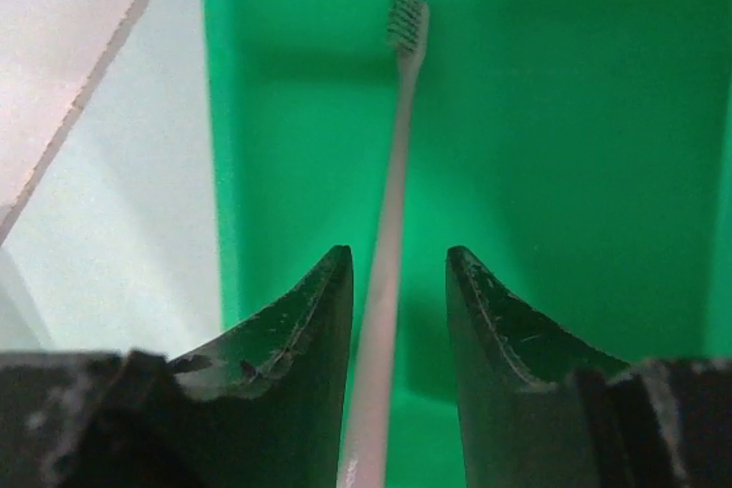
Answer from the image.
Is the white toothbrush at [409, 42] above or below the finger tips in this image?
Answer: above
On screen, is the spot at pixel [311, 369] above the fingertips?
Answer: no
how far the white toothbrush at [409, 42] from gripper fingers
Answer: 7.3cm
